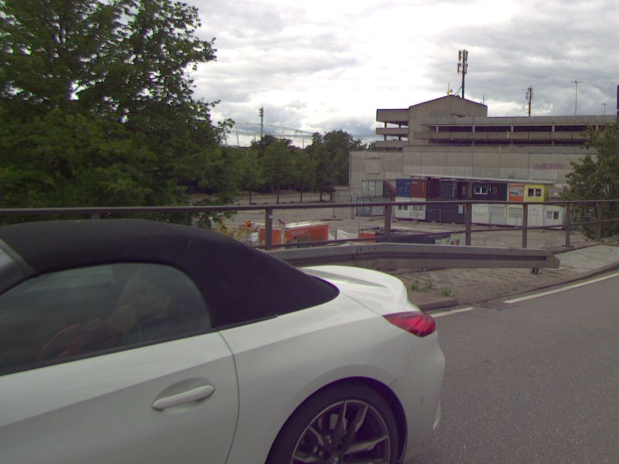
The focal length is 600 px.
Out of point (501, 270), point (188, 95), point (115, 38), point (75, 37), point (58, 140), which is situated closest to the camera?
point (501, 270)

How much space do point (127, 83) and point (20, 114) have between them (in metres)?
3.66

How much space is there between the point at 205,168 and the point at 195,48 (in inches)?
139

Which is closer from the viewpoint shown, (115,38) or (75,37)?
(75,37)

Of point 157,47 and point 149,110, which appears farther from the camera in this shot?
point 149,110

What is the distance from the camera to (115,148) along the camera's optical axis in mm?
15148

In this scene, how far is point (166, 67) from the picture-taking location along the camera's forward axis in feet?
58.1

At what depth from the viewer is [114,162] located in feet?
56.0

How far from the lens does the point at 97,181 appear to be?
49.1ft

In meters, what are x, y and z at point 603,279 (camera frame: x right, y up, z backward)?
(4.83, -0.77, -9.32)

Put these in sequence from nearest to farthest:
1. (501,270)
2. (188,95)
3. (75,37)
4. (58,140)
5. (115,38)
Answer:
(501,270) → (58,140) → (75,37) → (115,38) → (188,95)

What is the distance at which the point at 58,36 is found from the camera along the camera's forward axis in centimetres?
1772

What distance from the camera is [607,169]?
29.4 meters

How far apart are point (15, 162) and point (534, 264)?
43.4 ft

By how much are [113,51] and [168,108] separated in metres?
2.24

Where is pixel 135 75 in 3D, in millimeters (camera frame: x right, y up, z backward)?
(-5029, 4469, -18077)

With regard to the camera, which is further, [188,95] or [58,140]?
[188,95]

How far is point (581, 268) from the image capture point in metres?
10.2

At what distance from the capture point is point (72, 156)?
15.7 meters

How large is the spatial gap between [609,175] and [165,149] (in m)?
22.9

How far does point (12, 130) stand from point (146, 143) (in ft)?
14.2

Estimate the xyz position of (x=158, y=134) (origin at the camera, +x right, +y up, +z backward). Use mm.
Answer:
(-4897, 3132, -20279)

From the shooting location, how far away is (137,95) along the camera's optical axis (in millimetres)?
17605
